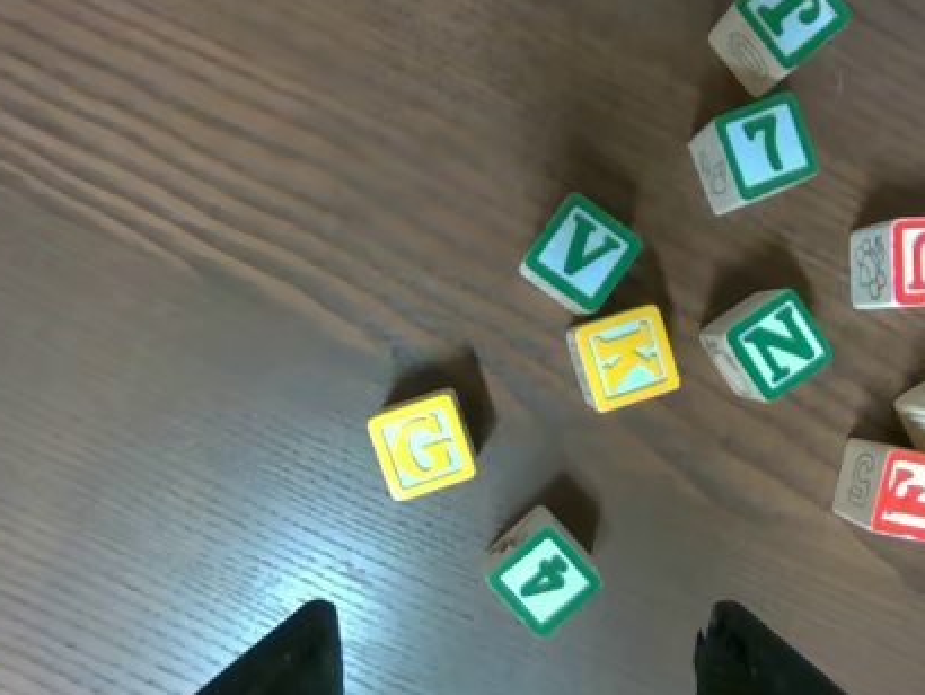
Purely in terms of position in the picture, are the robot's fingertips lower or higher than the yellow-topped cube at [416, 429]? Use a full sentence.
The robot's fingertips are lower in the picture.
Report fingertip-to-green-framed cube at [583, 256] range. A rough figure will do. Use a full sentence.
The gap from the gripper tips to the green-framed cube at [583, 256] is around 17 cm.
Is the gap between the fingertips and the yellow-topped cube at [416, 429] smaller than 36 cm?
Yes
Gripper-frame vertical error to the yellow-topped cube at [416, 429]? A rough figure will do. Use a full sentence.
In the gripper frame, the vertical correction needed to align with the yellow-topped cube at [416, 429] is 5 cm down.
